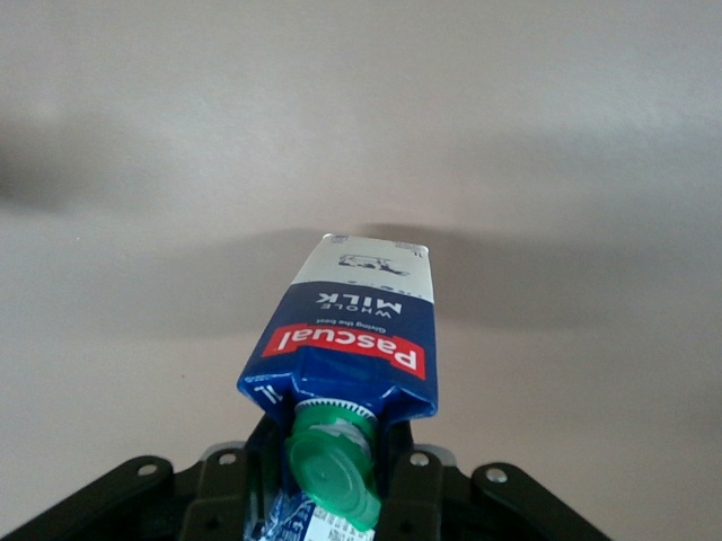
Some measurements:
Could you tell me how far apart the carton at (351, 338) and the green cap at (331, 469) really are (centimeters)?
Approx. 4.4 centimeters

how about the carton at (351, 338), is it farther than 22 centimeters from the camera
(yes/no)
No

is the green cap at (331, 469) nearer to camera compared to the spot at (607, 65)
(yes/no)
Yes

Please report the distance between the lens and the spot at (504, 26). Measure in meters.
Approx. 0.326 meters

